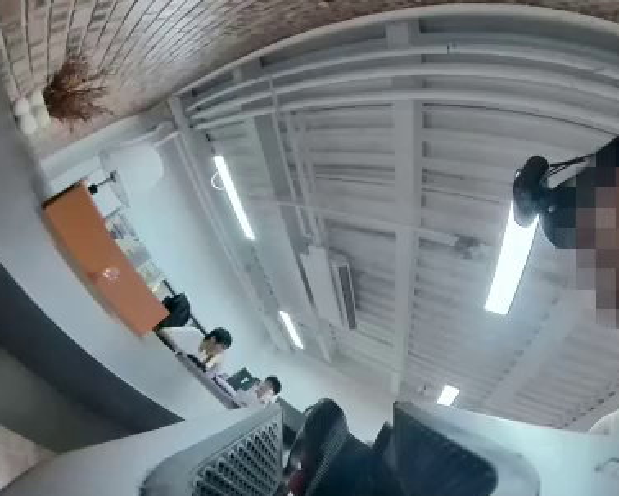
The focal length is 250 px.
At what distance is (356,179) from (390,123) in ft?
2.18

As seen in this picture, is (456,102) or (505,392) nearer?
(456,102)

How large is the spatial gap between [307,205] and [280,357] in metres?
3.76

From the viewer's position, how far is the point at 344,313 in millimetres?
3405

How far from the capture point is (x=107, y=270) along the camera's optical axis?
29.8 centimetres

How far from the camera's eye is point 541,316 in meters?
1.76

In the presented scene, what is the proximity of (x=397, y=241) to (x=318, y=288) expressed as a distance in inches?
59.79

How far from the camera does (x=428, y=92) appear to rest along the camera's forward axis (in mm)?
1264

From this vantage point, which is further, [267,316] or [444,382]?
[267,316]

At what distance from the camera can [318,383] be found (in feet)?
14.02

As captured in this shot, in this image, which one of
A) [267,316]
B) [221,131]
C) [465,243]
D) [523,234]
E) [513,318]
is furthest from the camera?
[267,316]

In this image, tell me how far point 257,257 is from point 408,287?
2739mm

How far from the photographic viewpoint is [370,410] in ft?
11.94

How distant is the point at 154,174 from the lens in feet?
2.67

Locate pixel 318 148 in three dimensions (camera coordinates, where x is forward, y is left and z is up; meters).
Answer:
(2.490, -0.083, 1.037)

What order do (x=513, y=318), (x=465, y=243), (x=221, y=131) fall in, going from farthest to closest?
1. (x=221, y=131)
2. (x=513, y=318)
3. (x=465, y=243)

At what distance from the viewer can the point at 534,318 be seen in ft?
5.96

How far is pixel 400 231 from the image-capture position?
2247mm

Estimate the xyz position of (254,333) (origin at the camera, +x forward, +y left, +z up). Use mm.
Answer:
(5315, 1257, -1901)

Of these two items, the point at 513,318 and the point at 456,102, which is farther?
the point at 513,318

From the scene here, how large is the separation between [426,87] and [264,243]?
312.0 cm

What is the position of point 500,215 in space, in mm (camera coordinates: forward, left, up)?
(1678, -1540, 299)

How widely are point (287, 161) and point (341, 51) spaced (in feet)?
4.28
